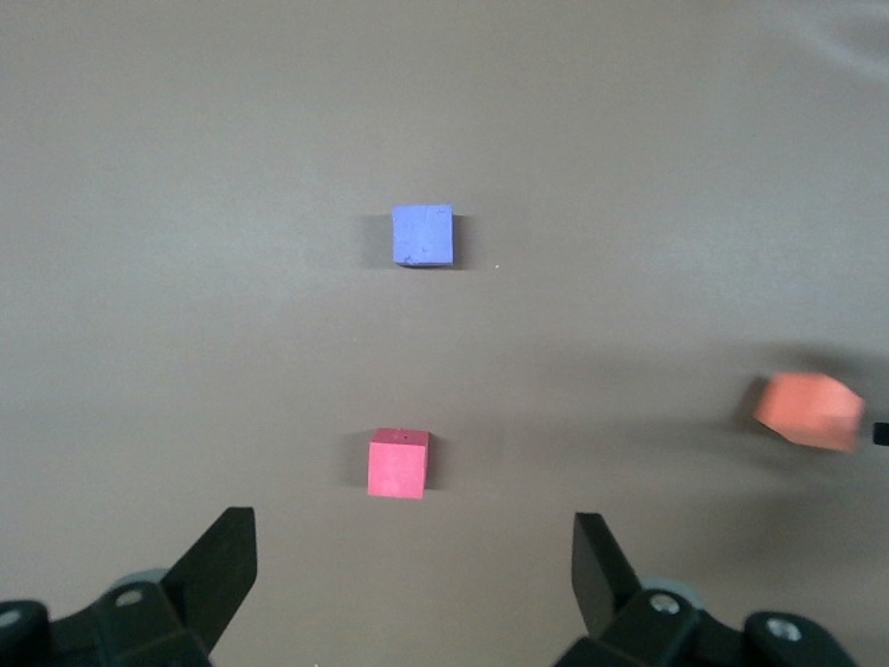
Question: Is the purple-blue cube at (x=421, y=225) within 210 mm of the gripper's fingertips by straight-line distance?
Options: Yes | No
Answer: No

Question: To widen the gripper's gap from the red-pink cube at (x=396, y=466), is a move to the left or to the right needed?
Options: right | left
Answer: right

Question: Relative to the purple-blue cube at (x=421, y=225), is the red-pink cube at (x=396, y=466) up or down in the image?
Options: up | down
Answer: down

